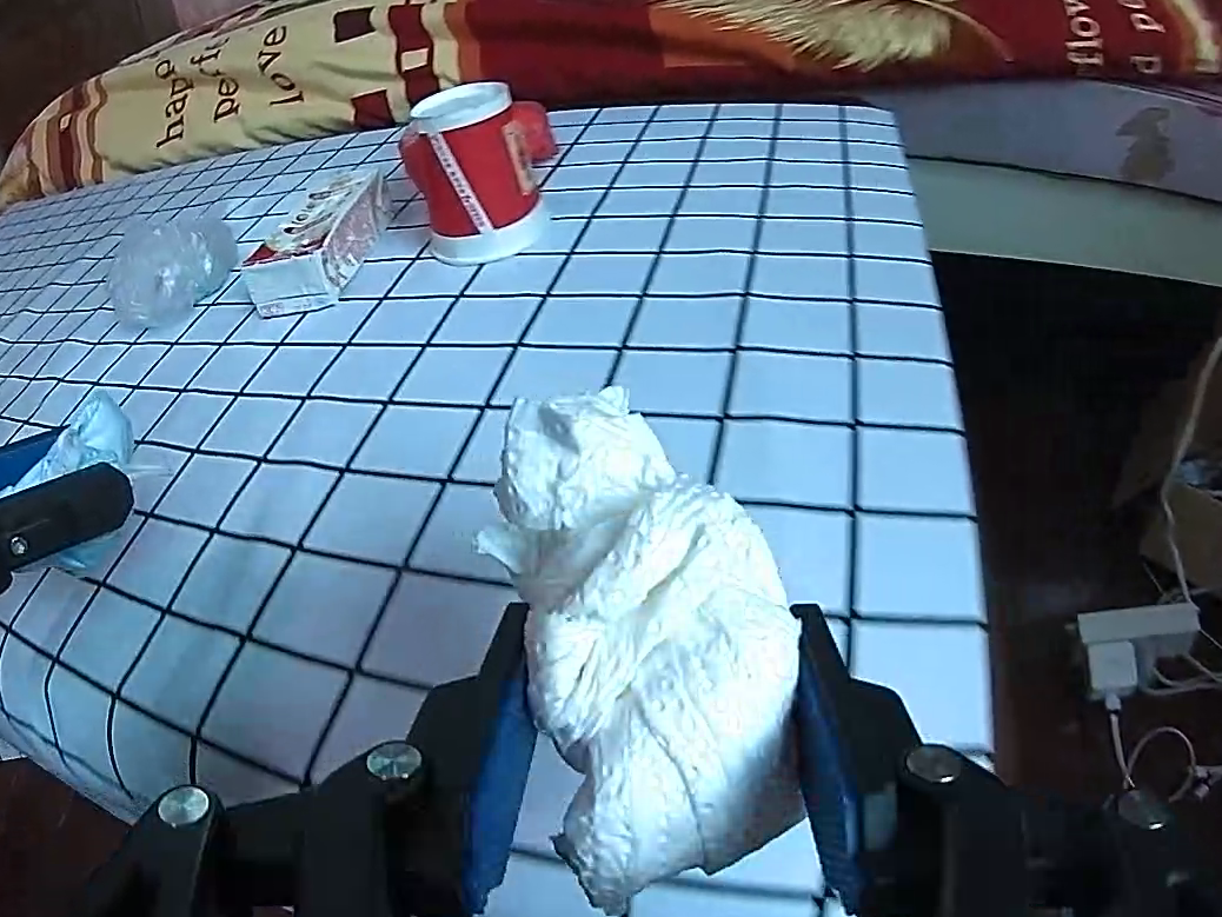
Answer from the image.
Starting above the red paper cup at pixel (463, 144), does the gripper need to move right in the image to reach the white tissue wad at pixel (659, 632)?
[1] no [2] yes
2
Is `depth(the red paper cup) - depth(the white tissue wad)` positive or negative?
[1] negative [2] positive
2
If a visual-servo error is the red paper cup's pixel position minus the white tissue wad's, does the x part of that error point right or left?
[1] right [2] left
2
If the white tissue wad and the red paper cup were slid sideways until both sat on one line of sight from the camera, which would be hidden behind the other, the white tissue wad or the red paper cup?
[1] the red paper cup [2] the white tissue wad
1
